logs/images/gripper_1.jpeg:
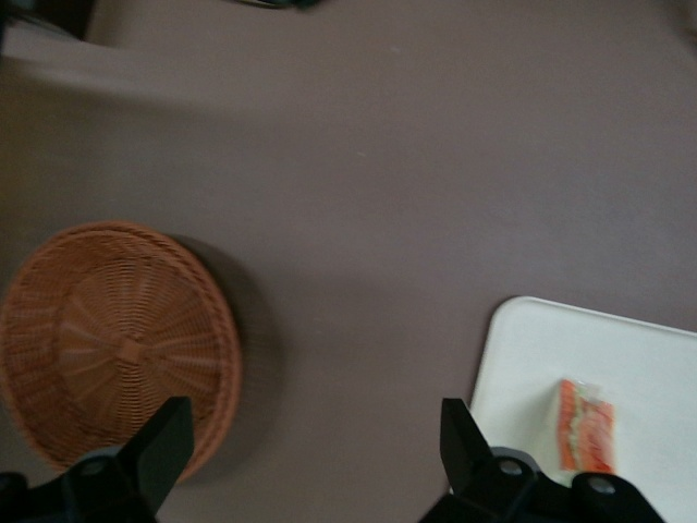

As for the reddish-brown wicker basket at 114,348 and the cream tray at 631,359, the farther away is the reddish-brown wicker basket.
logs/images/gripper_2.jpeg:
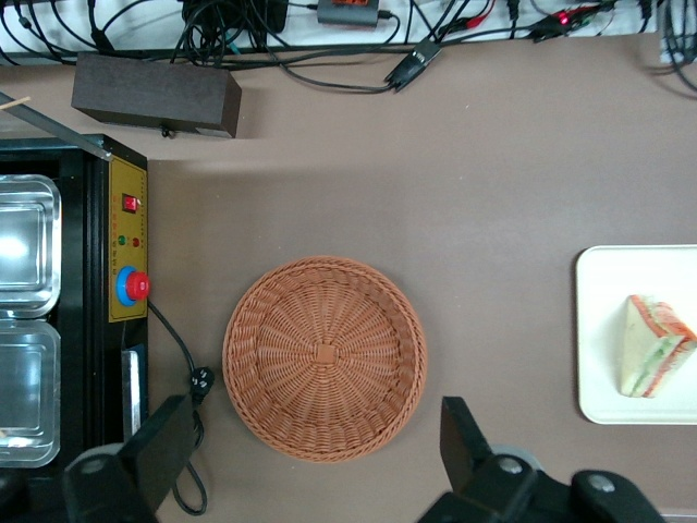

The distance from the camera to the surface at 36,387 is 56.0 centimeters.
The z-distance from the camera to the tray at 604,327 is 63.3 centimeters.
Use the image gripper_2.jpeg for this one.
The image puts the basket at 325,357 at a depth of 64.1 centimeters.
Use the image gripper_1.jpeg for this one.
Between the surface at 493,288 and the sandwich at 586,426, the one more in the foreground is the sandwich at 586,426.
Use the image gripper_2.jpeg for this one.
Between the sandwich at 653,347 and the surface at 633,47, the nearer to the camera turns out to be the sandwich at 653,347.
